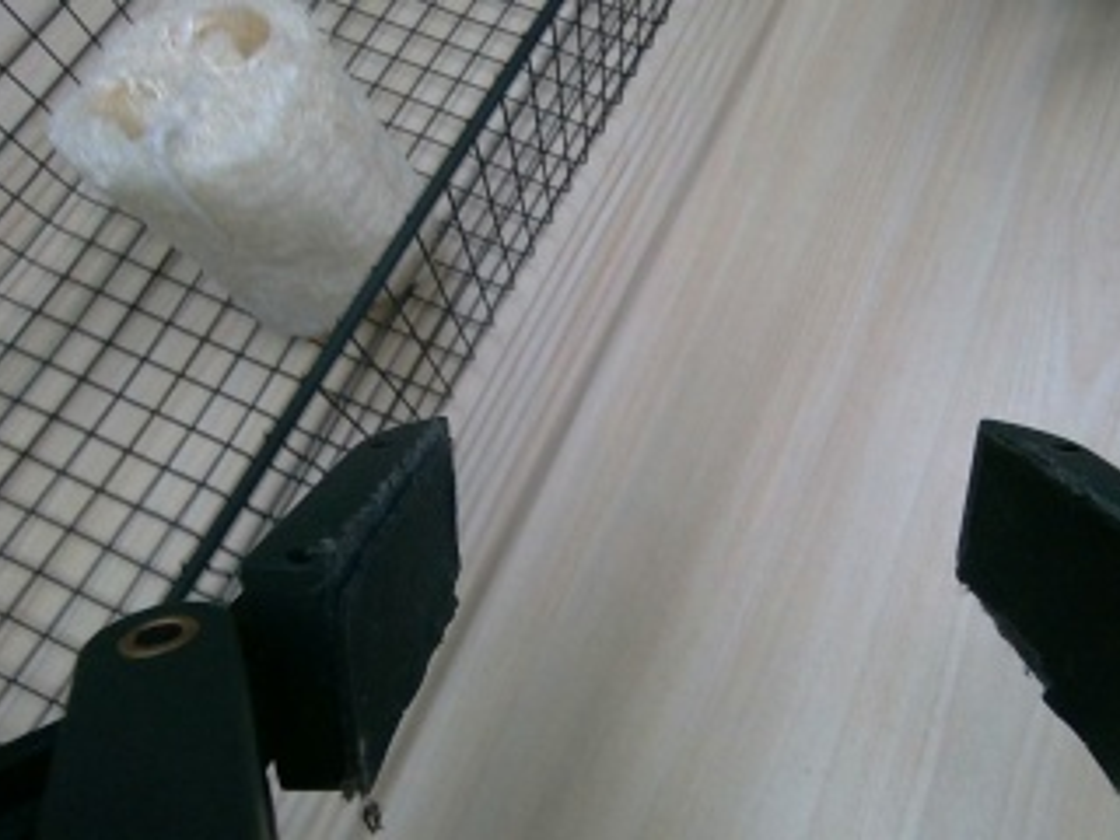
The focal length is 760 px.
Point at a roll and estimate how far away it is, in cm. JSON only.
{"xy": [225, 166], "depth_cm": 15.5}
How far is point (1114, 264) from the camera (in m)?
0.247
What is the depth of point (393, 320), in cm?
23.4
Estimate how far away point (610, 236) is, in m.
0.247
